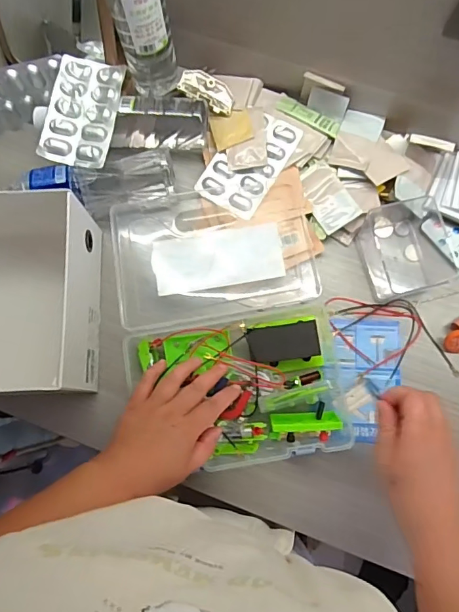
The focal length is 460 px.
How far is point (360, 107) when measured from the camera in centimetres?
59.5

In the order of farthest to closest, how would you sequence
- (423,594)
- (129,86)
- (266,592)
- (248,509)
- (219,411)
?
(129,86) > (248,509) > (219,411) > (423,594) > (266,592)

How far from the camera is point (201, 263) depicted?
21.59 inches

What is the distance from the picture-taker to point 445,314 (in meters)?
0.55

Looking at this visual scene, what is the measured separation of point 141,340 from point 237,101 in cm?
32.7

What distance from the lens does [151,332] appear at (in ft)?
1.70

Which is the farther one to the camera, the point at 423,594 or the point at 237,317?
the point at 237,317

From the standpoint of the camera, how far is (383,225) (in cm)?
57.2

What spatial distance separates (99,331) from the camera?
55.3 cm

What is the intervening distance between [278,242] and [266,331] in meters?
0.11

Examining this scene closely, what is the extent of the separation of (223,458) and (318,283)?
22.1 cm

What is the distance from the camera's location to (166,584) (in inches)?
10.36

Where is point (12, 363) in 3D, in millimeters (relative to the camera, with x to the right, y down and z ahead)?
(-348, 93, 738)

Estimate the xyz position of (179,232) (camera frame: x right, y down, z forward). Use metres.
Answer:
(-0.061, -0.089, 0.558)

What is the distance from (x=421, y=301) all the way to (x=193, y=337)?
27.5cm

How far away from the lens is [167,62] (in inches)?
22.19

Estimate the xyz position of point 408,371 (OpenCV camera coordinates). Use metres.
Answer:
(0.208, 0.077, 0.535)

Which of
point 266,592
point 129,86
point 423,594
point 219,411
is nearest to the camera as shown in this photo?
point 266,592

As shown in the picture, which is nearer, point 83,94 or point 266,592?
point 266,592

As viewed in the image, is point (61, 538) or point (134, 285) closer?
point (61, 538)

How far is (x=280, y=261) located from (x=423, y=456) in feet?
0.84

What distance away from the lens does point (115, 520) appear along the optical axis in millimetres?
329

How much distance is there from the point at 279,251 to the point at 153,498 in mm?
300
